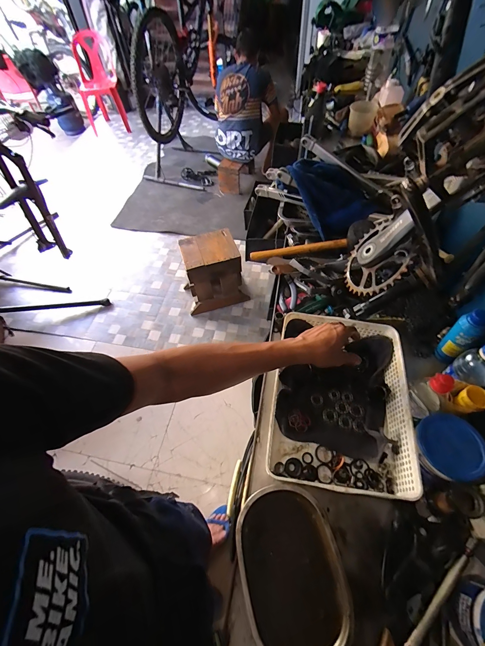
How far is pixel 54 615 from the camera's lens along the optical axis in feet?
0.641

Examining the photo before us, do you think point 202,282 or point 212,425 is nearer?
point 212,425

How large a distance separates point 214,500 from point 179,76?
2.571 meters

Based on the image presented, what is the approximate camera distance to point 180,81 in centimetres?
197.1

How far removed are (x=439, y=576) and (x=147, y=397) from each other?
1.685ft

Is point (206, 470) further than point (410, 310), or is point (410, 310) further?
point (206, 470)

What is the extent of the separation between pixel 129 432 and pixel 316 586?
1190 millimetres

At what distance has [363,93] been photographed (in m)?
1.423

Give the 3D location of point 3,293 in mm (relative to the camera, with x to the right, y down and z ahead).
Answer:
(-1557, -192, 1832)

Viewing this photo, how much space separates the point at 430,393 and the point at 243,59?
2.540 meters

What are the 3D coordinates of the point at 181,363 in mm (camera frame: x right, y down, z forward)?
(-87, 58, 404)

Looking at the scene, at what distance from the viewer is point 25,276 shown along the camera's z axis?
7.261 ft

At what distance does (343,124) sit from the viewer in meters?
1.255

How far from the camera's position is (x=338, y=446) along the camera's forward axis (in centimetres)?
54.4

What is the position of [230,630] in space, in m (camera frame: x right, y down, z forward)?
(-0.018, 0.452, 0.413)

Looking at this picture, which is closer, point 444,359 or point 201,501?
point 444,359

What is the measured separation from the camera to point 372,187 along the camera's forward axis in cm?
79.4

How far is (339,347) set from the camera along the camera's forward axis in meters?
0.486

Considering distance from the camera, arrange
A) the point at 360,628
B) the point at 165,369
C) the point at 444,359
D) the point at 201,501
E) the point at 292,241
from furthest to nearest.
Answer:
the point at 201,501 → the point at 292,241 → the point at 444,359 → the point at 360,628 → the point at 165,369

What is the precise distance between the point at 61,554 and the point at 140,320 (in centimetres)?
161.7

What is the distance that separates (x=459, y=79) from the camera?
0.883 feet

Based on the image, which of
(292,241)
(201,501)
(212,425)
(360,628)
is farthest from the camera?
(212,425)

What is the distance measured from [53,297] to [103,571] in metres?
2.029
